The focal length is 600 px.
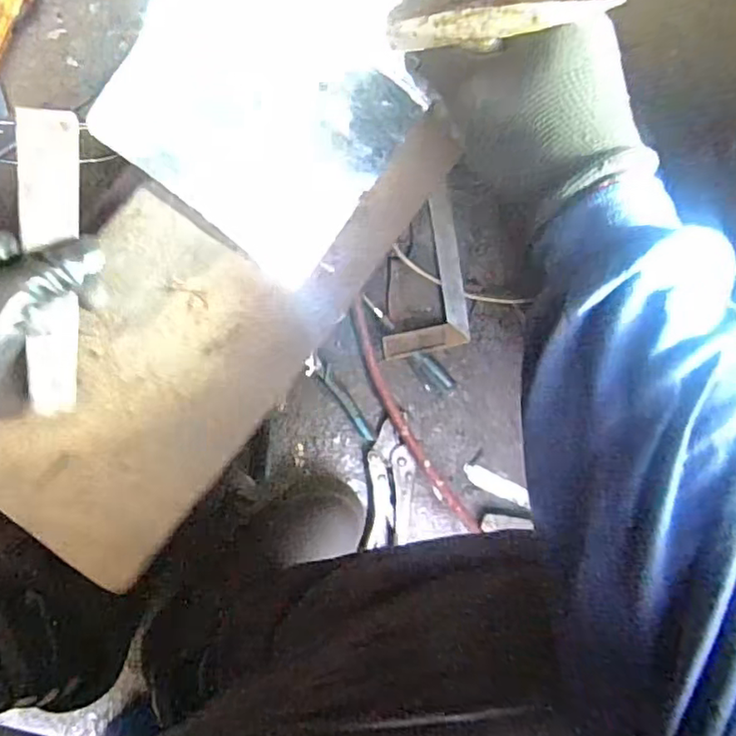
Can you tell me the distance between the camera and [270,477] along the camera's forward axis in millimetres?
695

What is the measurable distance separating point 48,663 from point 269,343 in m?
0.366

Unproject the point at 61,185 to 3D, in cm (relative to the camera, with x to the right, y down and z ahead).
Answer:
(-18.0, -10.7, 32.1)

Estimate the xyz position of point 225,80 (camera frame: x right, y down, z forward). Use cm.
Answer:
(-9.1, -18.3, 36.2)

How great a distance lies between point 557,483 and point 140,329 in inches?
9.87

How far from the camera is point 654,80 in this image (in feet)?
2.718

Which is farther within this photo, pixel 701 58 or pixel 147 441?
pixel 701 58

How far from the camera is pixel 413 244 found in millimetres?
717

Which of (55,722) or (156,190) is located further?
(55,722)

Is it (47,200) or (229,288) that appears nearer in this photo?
(47,200)

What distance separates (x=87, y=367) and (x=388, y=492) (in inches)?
17.99

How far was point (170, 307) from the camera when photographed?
0.369 meters

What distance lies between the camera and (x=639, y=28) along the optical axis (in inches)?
31.76

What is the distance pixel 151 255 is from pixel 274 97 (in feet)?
0.425

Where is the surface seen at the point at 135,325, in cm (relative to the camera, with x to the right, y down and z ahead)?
(-15.0, -2.7, 36.4)

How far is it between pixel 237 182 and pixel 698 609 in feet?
1.034

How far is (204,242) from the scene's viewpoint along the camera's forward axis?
37.1cm

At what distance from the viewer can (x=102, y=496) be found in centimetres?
36.9

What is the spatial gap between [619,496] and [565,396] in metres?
0.050

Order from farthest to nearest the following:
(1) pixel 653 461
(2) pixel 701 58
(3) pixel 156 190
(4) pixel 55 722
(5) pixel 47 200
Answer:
(2) pixel 701 58 → (4) pixel 55 722 → (3) pixel 156 190 → (5) pixel 47 200 → (1) pixel 653 461

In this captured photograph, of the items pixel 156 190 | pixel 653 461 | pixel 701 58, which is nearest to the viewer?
pixel 653 461

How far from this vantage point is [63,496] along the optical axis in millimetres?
361

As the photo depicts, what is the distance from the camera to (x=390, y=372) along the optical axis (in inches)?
28.74
